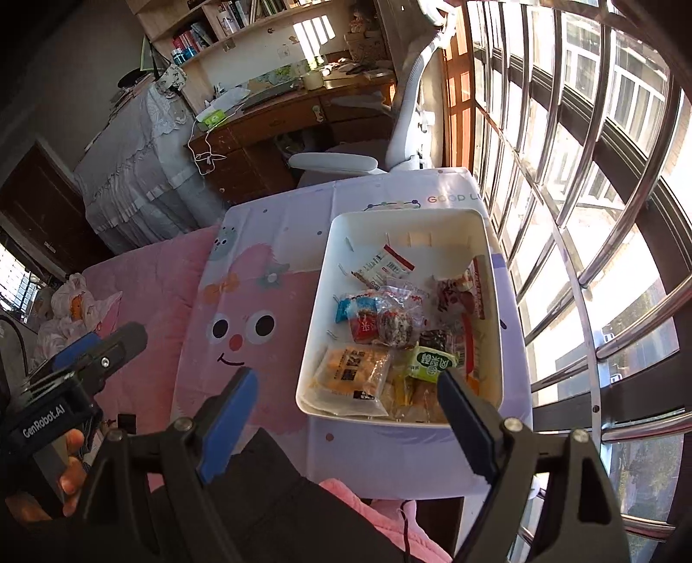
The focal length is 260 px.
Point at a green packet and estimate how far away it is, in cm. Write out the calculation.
Position in the image: (426, 364)
Edge pixels: (427, 381), (436, 349)
Apparent size = sqrt((436 - 427)**2 + (381 - 349)**2) = 33 px
True size ~ 4.0 cm
Depth = focal length * true size / apparent size = 260 * 4.0 / 33 = 31.5 cm
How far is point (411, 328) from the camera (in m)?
0.359
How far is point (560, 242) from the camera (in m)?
0.337
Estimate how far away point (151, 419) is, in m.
0.593
